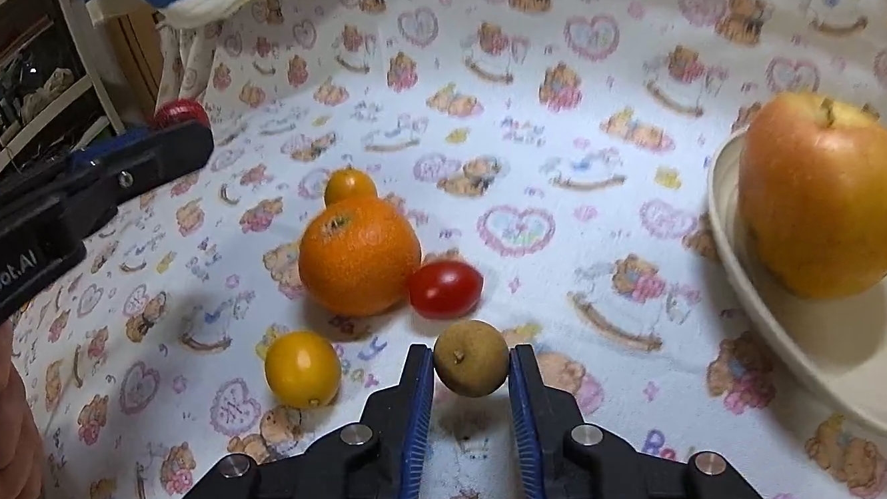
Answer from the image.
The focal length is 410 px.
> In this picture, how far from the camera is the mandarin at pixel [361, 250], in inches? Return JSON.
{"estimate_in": 5.7}
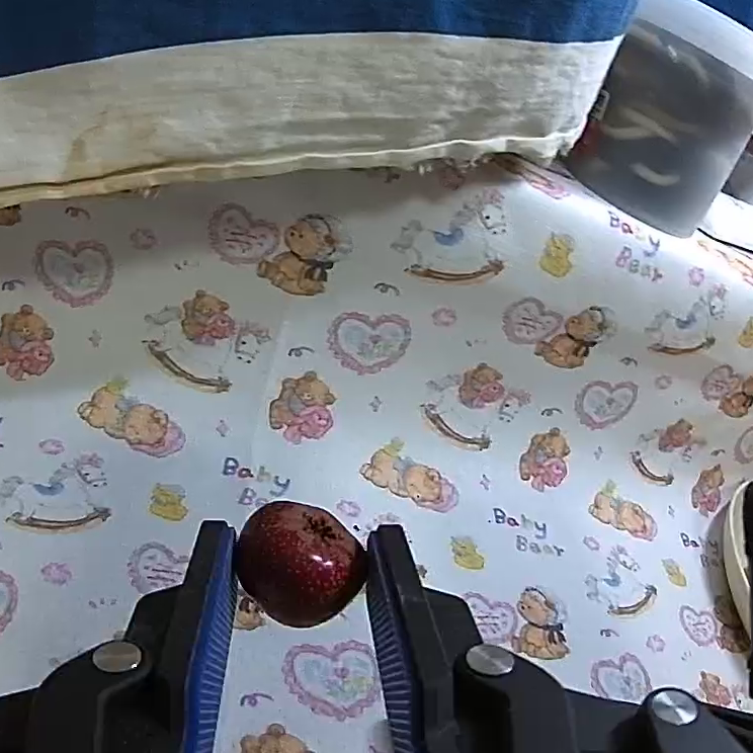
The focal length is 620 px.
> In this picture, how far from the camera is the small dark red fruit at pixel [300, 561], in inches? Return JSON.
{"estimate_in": 4.4}
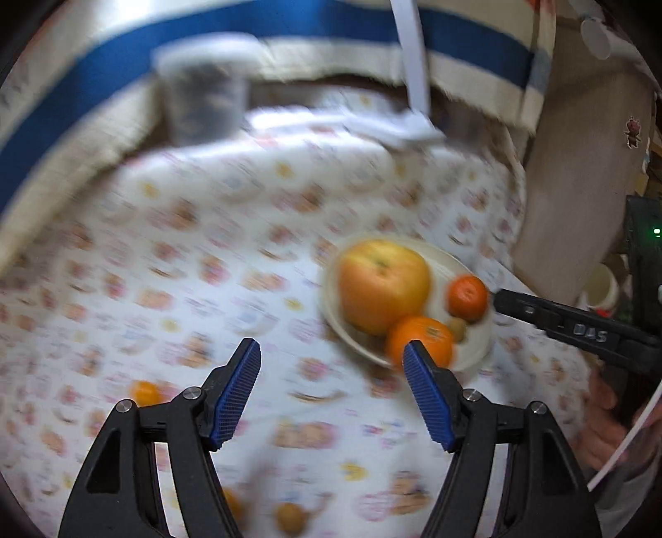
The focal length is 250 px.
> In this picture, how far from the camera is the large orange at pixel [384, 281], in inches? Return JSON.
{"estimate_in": 7.2}
